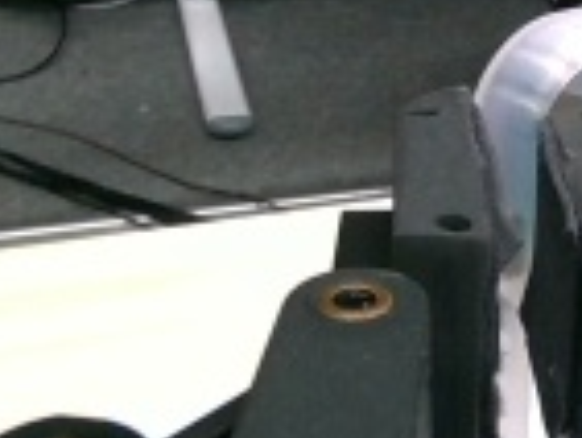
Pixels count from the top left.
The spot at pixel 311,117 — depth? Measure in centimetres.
146.9 centimetres
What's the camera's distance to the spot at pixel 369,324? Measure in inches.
2.8 inches
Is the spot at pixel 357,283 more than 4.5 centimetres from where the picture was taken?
yes
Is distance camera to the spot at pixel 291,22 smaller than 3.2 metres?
yes
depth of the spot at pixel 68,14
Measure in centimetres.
163.8 centimetres
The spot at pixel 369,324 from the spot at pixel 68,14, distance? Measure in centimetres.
165.6 centimetres
